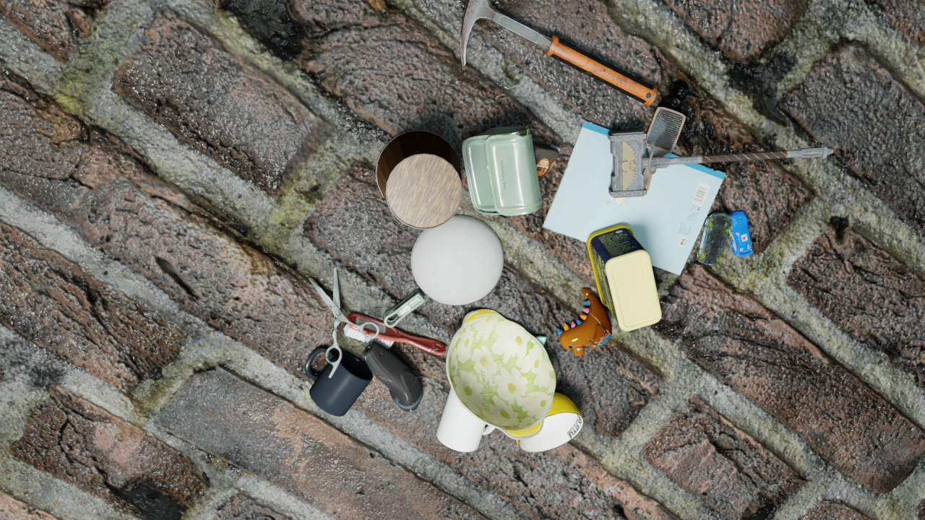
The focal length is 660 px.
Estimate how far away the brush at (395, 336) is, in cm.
107.6
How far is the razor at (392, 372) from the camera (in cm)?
107.4
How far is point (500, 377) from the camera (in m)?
1.029
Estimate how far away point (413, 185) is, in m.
0.873
